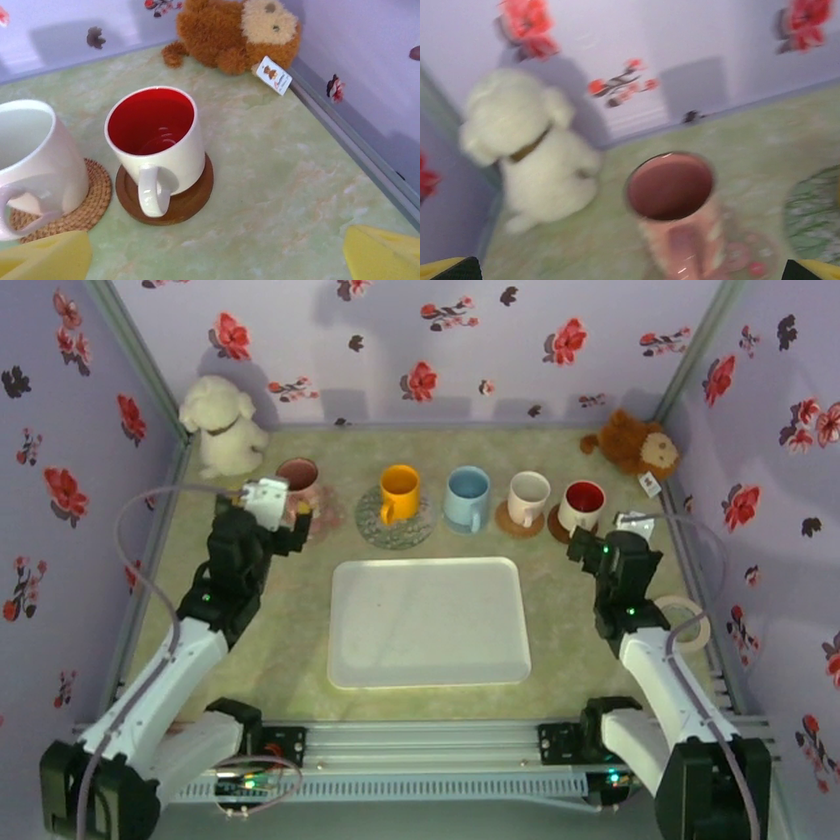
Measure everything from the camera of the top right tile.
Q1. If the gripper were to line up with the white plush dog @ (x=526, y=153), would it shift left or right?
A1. left

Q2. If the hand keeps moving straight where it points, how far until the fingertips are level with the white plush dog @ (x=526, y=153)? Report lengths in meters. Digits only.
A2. 0.305

